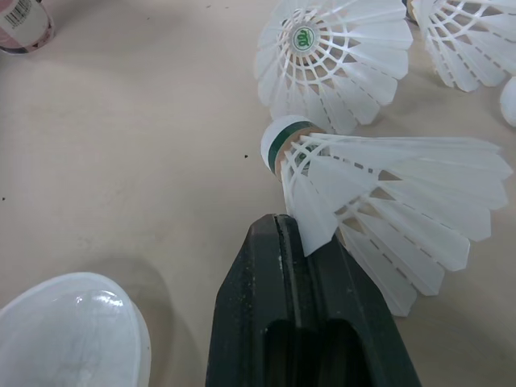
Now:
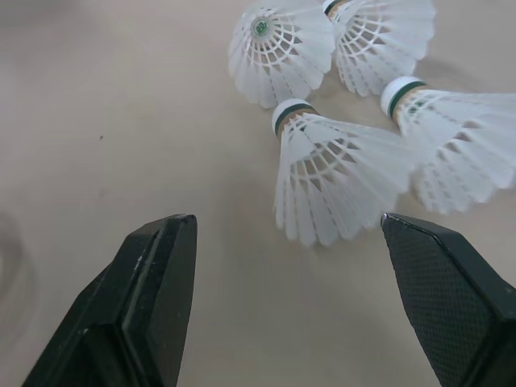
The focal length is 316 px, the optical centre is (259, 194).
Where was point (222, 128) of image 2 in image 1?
[414, 123]
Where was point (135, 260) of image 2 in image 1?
on the gripper
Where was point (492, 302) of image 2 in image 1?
on the gripper
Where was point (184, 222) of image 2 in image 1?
on the gripper
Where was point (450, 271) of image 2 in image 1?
on the gripper
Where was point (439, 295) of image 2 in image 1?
on the gripper
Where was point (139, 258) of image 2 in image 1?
on the gripper
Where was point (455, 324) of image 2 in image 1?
on the gripper
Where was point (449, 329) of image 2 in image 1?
on the gripper
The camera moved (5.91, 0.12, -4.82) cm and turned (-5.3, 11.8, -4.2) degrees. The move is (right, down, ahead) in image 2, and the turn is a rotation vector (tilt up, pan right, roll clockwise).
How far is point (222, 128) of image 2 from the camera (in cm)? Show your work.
In image 1: (414, 123)
Lens distortion: small
With the camera's turn undone = (414, 123) rotated by (5.3, -11.8, 4.2) degrees = (348, 107)
Shift in x = 348 - 222 = 126 px
Pixels from centre = 348 - 259 = 89 px
Depth = (focal length * move right - pixels from centre * move ahead) / shift = (316 * 5.91 - 89 * (-4.82)) / 126 = (1867.56 - (-428.98)) / 126 = 2296.54 / 126 = 18.2 cm
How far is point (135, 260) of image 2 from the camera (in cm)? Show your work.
In image 1: it moves with the camera, so can't triangulate
Depth: about 6.5 cm
